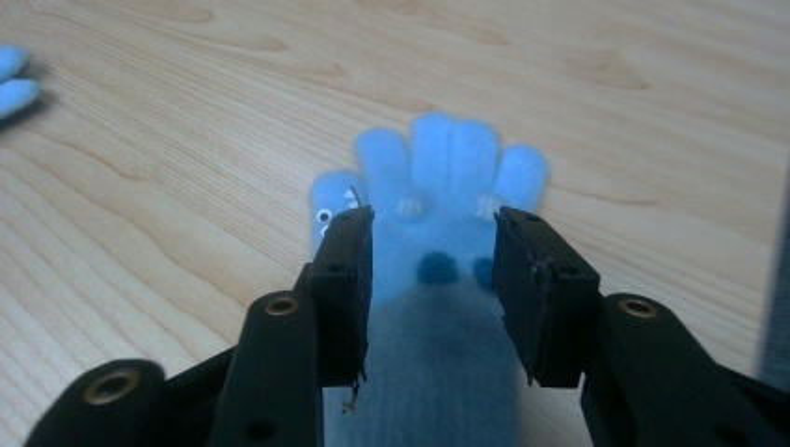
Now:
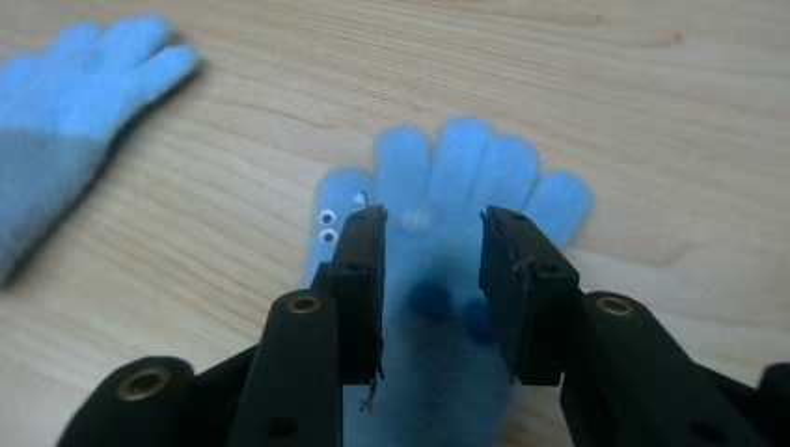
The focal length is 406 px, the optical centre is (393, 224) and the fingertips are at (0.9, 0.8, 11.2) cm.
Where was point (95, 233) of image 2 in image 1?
out of view
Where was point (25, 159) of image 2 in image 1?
out of view
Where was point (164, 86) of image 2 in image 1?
[2, 114]
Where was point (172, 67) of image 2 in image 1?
[14, 98]
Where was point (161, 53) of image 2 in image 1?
[7, 83]
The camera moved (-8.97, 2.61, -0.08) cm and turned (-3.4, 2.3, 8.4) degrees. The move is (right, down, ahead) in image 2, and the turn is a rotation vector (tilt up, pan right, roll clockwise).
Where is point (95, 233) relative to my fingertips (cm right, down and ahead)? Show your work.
In image 1: out of view, so can't triangulate
Depth: about 14.6 cm
Right of the camera = (x - centre x) * depth / focal length = (95 - 393) * 14.6 / 406 = -10.7 cm
Down from the camera = (y - centre y) * depth / focal length = (233 - 224) * 14.6 / 406 = 0.3 cm
From the fingertips = (right, down, depth) - fingertips = (-10.7, 0.3, 14.6) - (0.9, 0.8, 11.2) = (-11.6, -0.5, 3.4) cm
Between the fingers? no
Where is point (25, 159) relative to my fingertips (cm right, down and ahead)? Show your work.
In image 1: out of view, so can't triangulate
Depth: about 14.4 cm
Right of the camera = (x - centre x) * depth / focal length = (25 - 393) * 14.4 / 406 = -13.1 cm
Down from the camera = (y - centre y) * depth / focal length = (159 - 224) * 14.4 / 406 = -2.3 cm
From the fingertips = (right, down, depth) - fingertips = (-13.1, -2.3, 14.4) - (0.9, 0.8, 11.2) = (-14.0, -3.1, 3.2) cm
Between the fingers? no
